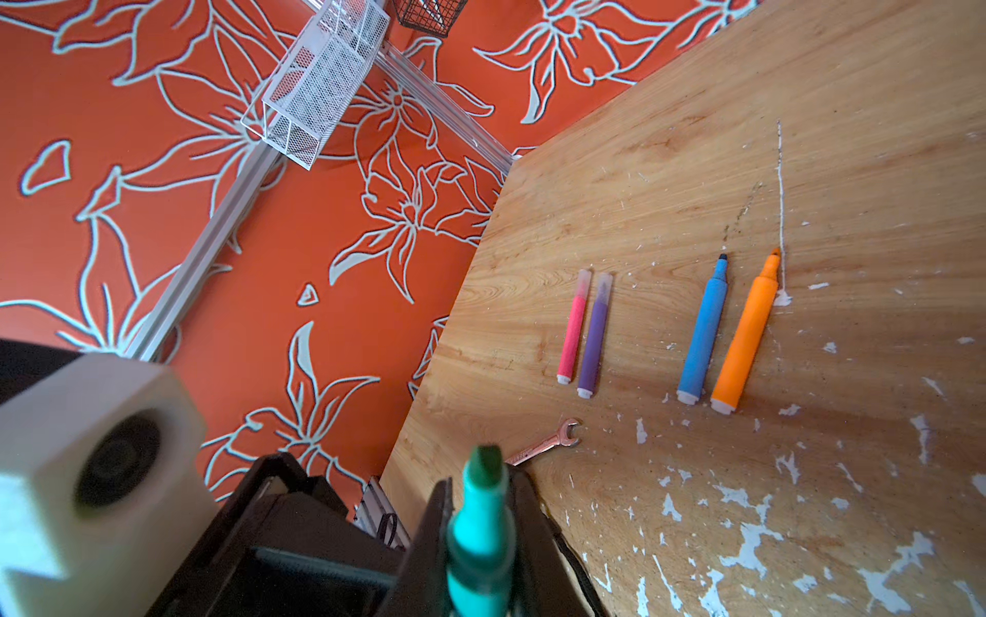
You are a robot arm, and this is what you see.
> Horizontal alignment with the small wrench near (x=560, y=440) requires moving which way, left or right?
Right.
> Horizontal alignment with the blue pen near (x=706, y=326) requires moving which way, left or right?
Right.
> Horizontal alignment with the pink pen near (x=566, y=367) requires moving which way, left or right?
Right.
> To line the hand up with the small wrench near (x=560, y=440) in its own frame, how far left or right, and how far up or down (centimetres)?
8.2 cm to the right, then 18.8 cm down.
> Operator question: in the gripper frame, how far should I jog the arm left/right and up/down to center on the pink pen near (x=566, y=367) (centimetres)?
9.6 cm to the right, then 14.5 cm down.
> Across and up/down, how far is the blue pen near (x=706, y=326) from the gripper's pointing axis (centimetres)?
18.3 cm to the right, then 5.5 cm down.
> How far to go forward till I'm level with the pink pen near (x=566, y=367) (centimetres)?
24.3 cm.
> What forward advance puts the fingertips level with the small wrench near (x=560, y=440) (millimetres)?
188 mm.
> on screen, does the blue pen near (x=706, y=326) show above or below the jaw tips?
Above.
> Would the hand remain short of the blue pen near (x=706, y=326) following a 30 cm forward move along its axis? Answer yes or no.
No.
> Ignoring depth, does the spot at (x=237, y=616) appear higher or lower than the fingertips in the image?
Lower.
